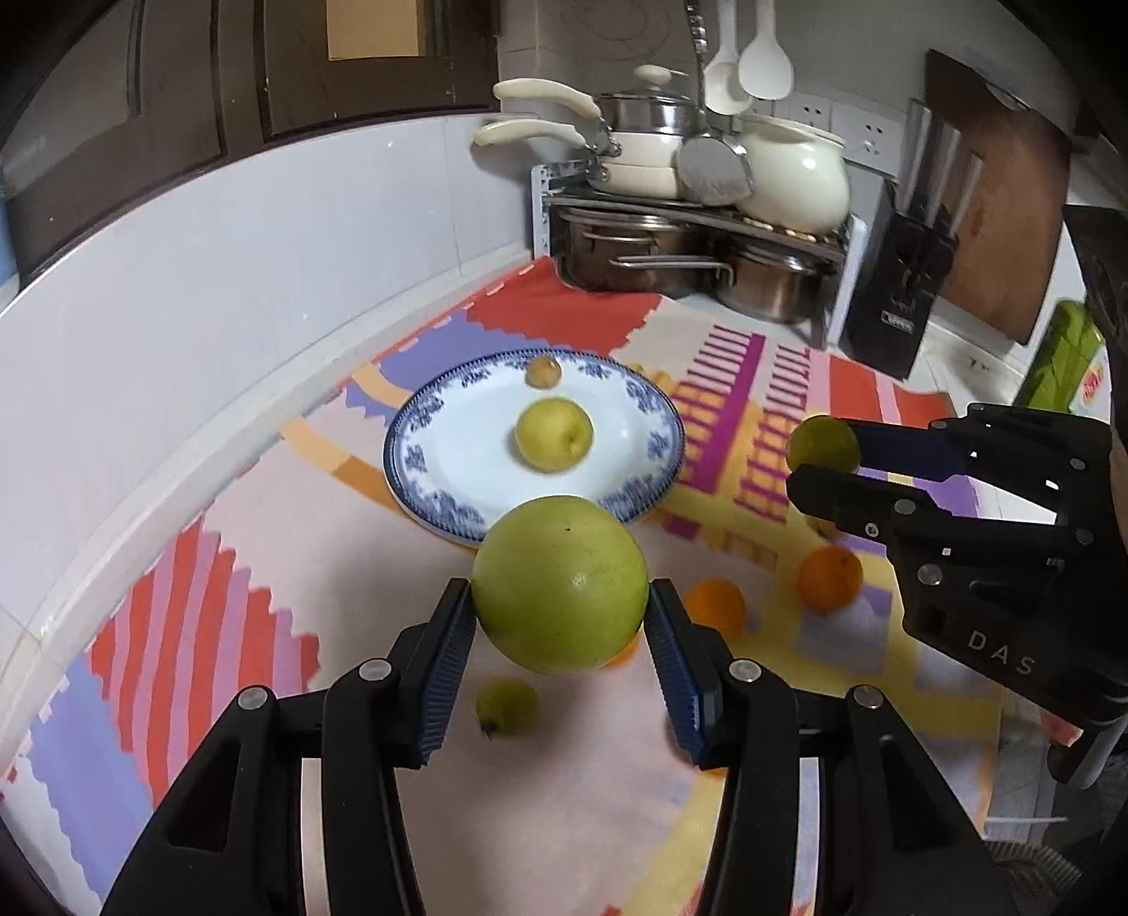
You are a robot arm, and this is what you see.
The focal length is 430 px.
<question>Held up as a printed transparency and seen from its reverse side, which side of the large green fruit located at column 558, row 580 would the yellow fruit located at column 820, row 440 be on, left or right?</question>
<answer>left</answer>
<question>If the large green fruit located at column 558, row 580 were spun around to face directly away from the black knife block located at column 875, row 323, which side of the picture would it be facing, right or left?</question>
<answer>left</answer>
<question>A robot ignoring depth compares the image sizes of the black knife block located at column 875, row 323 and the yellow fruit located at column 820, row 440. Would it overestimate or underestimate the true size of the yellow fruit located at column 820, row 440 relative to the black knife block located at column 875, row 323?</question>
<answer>overestimate</answer>
